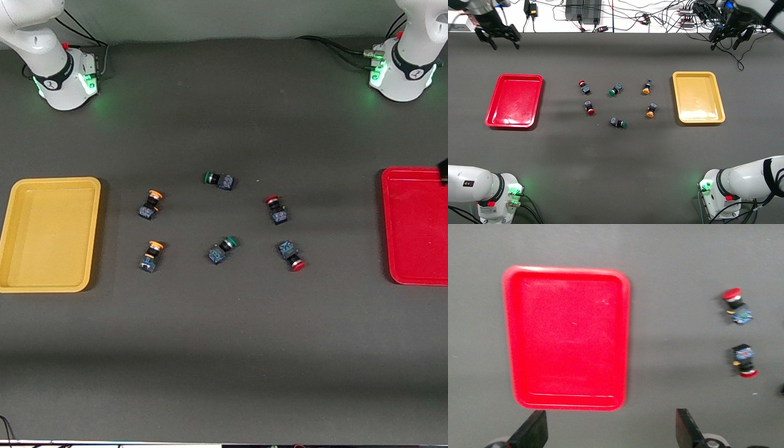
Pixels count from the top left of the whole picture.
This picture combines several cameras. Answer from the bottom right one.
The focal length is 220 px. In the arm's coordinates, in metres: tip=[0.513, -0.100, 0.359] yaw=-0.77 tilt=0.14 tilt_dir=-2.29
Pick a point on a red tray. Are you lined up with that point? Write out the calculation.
Red tray: at (568, 338)
Where the gripper would land: (620, 334)
Gap right in the image ~ -0.125 m
Gap up in the image ~ -0.012 m
Image right, in the arm's axes = (cos(yaw), sin(yaw)) = (cos(-0.77), sin(-0.77)) = (0.718, -0.696)
Image up, in the arm's axes = (-sin(yaw), cos(yaw)) = (0.696, 0.718)
Move = gap right * image right + gap up * image up = -0.125 * (0.718, -0.696) + (-0.012) * (0.696, 0.718) = (-0.098, 0.078) m
Goal = tip + move = (0.513, -0.100) + (-0.098, 0.078) = (0.415, -0.022) m
Length of the move = sqrt((-0.098)**2 + 0.078**2) = 0.125 m
Lined up (within 0.02 m)? 0.125 >= 0.02, so no
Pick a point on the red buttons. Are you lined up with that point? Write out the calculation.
Red buttons: at (736, 306)
Where the gripper would land: (620, 334)
Gap right in the image ~ 0.255 m
Gap up in the image ~ 0.058 m
Image right, in the arm's axes = (cos(yaw), sin(yaw)) = (cos(-0.77), sin(-0.77)) = (0.718, -0.696)
Image up, in the arm's axes = (-sin(yaw), cos(yaw)) = (0.696, 0.718)
Move = gap right * image right + gap up * image up = 0.255 * (0.718, -0.696) + 0.058 * (0.696, 0.718) = (0.223, -0.136) m
Goal = tip + move = (0.513, -0.100) + (0.223, -0.136) = (0.736, -0.236) m
Length of the move = sqrt(0.223**2 + (-0.136)**2) = 0.261 m
Lined up (within 0.02 m)? 0.261 >= 0.02, so no
